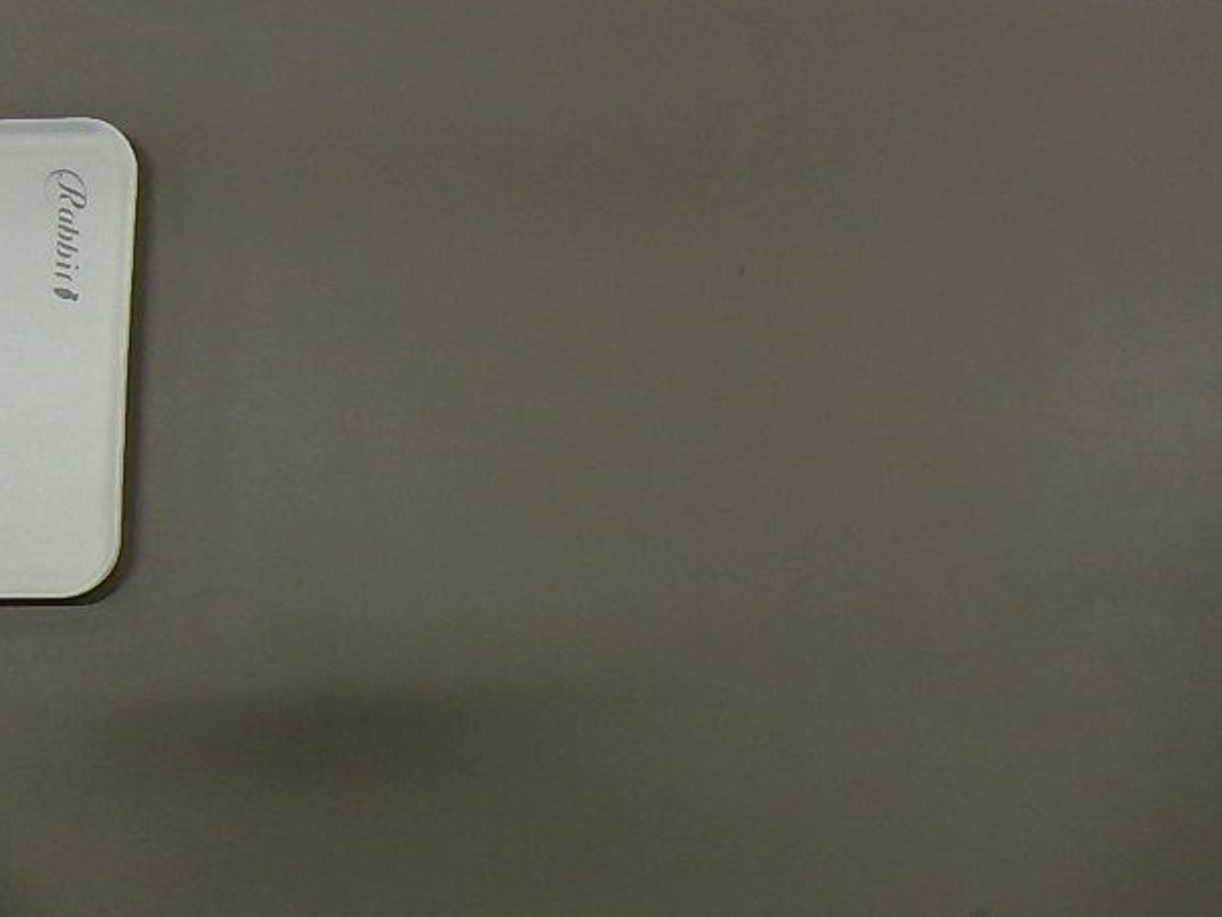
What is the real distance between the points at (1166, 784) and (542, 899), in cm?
38.7
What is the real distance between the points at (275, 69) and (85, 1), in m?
0.133
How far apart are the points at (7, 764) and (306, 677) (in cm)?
18.7
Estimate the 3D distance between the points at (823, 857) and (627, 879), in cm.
12.0
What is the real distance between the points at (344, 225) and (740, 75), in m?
0.272
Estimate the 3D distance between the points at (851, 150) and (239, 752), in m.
0.539
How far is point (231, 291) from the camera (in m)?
0.880
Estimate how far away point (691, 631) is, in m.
0.852
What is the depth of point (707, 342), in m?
0.878
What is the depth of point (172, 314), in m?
0.876
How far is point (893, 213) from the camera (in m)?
0.886
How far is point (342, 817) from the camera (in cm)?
84.4
